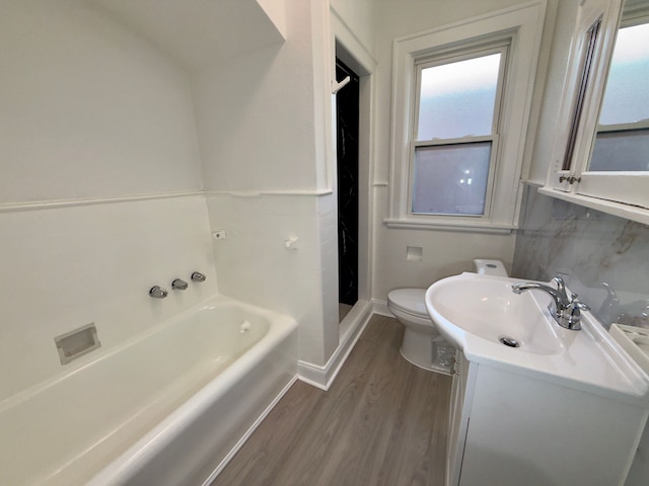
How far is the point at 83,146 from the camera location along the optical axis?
115cm

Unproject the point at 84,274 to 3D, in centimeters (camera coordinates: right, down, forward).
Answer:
(-115, 15, 118)

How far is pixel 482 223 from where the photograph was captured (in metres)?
1.78

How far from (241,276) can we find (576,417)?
1.62 m

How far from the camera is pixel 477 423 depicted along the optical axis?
730 millimetres

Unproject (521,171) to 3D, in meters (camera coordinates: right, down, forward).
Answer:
(1.29, -0.47, 1.62)

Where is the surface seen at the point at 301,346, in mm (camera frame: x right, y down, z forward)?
(-146, 663, 1574)

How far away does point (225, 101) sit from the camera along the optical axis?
1.44 m

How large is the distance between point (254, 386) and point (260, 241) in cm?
79

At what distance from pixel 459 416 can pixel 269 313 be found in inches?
44.2

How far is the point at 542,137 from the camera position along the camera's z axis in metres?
1.40

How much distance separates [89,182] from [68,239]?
11.1 inches

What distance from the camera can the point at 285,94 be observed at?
124 centimetres

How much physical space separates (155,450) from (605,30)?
6.48 ft

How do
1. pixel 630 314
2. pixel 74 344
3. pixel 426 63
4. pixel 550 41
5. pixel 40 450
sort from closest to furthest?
pixel 630 314 < pixel 40 450 < pixel 74 344 < pixel 550 41 < pixel 426 63

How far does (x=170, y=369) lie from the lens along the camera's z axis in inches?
58.7

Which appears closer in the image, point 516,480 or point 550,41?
point 516,480

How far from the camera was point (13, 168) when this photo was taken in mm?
976

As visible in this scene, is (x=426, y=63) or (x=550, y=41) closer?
(x=550, y=41)

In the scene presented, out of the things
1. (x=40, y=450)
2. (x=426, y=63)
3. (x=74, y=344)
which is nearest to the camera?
(x=40, y=450)

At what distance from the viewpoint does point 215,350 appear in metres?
1.70

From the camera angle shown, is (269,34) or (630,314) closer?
(630,314)
